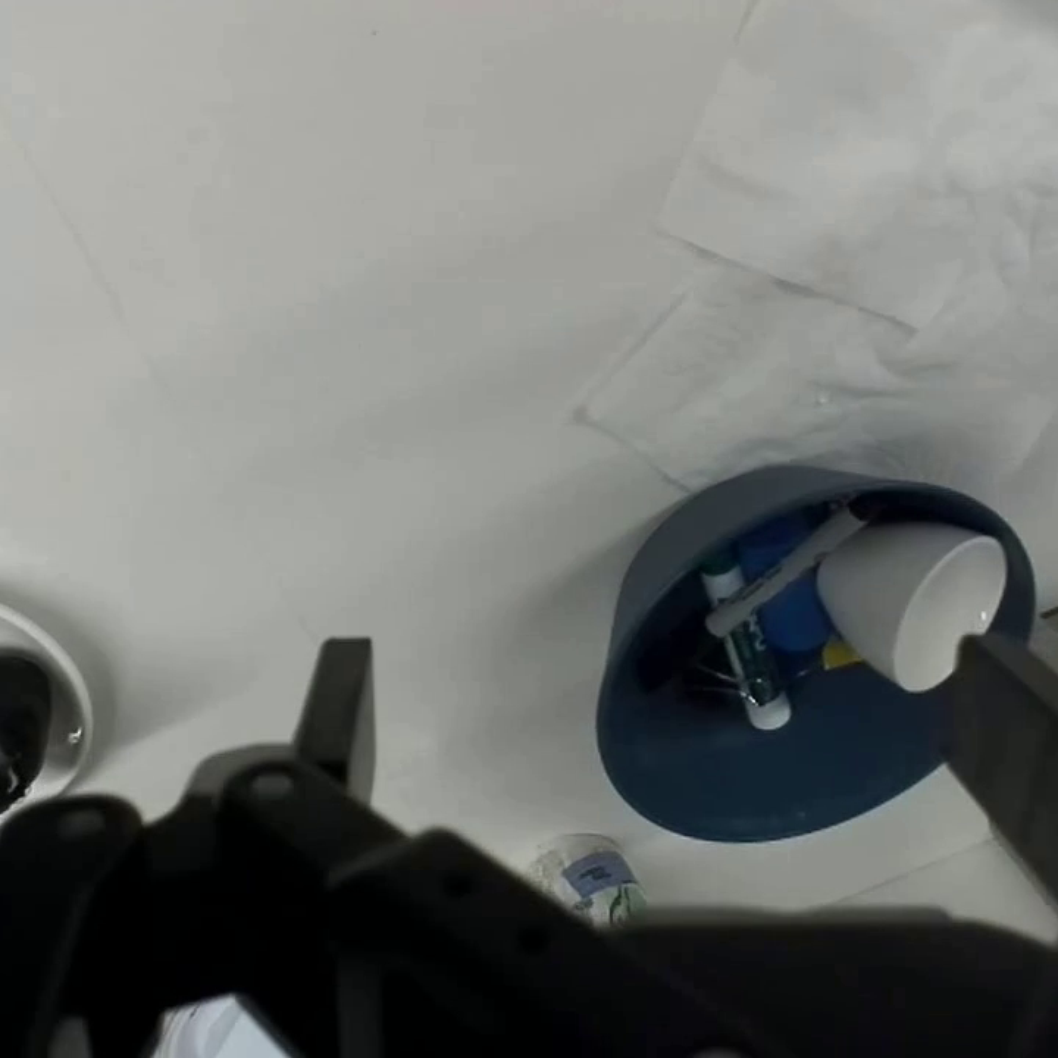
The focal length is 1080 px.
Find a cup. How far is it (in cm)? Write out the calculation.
Pixel: (911, 578)
Opposite edges: (859, 652), (957, 528)
Size in the image = sqrt((957 - 859)^2 + (652 - 528)^2) = 158 px
Physical size ≈ 5.6 cm
Depth = focal length * physical size / size in the image = 1080 * 5.6 / 158 = 38.3 cm
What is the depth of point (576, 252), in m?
0.36
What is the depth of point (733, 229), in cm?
37.0
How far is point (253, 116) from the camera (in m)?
0.32
